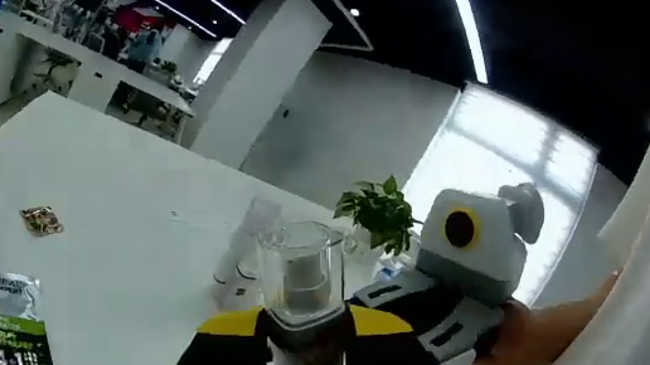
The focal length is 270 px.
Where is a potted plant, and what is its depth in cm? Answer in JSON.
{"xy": [378, 207], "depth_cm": 107.0}
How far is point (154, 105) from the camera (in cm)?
291.5
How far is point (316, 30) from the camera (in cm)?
272.3
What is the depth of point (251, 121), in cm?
289.9
